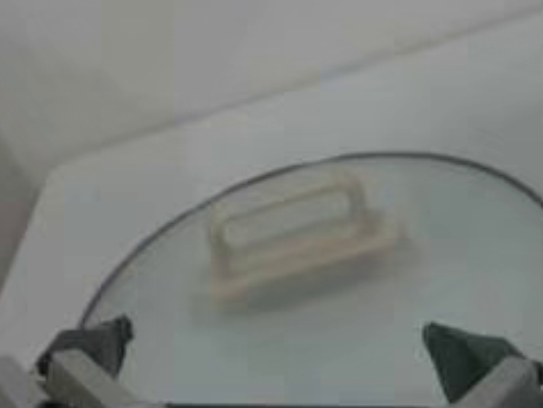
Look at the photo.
Estimate how far from the lens pixel (99,186) is. Give it in inches. Just the number. Answer: 24.4
In this picture, how far from the camera is pixel (40,124) (inches)? Just the number. Answer: 26.6
which is nearer, pixel (115,5) or pixel (312,198) Answer: pixel (312,198)
pixel (541,195) further from lens than pixel (287,81) Answer: no
What's the distance from my viewpoint to pixel (150,289) (inches)? Just the number. Answer: 18.5
What is the distance between pixel (115,5) and pixel (99,186), measured point to point (inches)? Just the number. Answer: 6.1
